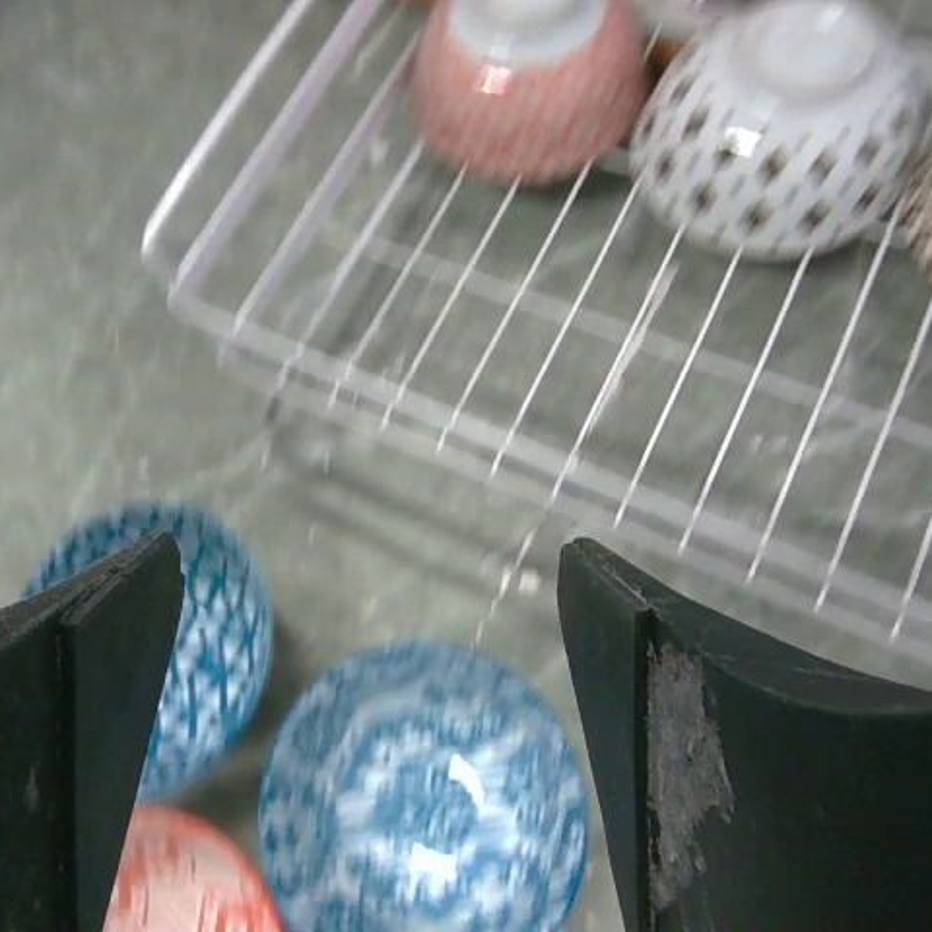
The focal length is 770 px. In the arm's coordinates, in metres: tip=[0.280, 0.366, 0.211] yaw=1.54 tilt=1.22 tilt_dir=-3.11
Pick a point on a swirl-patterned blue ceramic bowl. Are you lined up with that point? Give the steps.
Swirl-patterned blue ceramic bowl: at (422, 787)
Going straight down, the gripper lands at: (475, 648)
Error right in the image ≈ -0.022 m
Error up in the image ≈ -0.057 m
Image right, in the arm's axes = (cos(yaw), sin(yaw)) = (cos(1.54), sin(1.54)) = (0.031, 1.000)
Image up, in the arm's axes = (-sin(yaw), cos(yaw)) = (-1.000, 0.031)
Move = error right × image right + error up × image up = -0.022 × (0.031, 1.000) + (-0.057) × (-1.000, 0.031) = (0.056, -0.024) m
New position = tip + move = (0.280, 0.366) + (0.056, -0.024) = (0.336, 0.342) m
Length of the move = √(0.056² + (-0.024)²) = 0.061 m
Lined up (within 0.02 m)? 0.061 ≥ 0.02, so no
